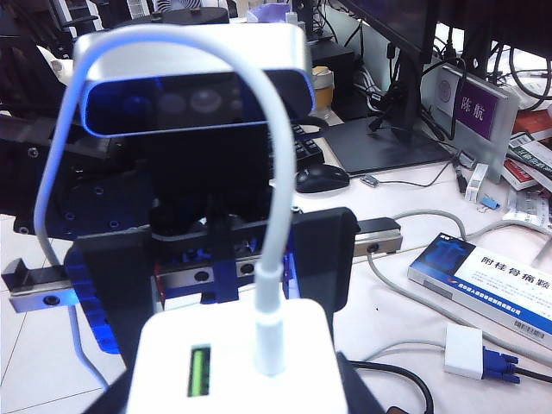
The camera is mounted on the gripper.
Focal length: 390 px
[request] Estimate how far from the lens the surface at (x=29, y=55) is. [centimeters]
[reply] around 139.1 cm
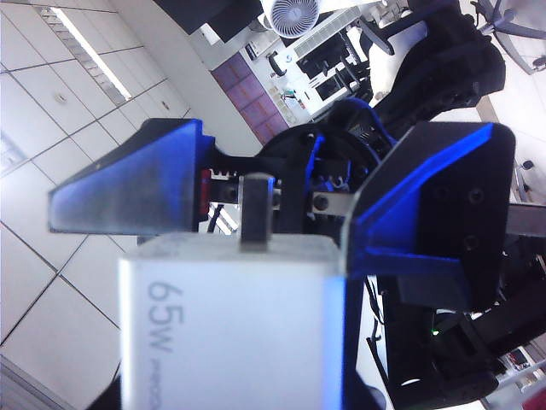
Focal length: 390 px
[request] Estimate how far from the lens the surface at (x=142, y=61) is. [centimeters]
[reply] around 490.4 cm
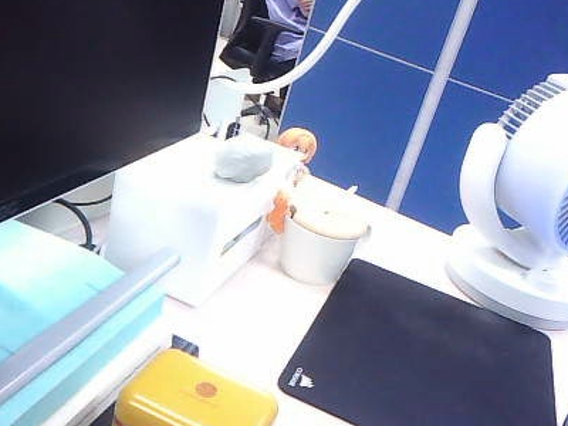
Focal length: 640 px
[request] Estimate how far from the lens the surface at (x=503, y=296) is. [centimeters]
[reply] around 82.8 cm
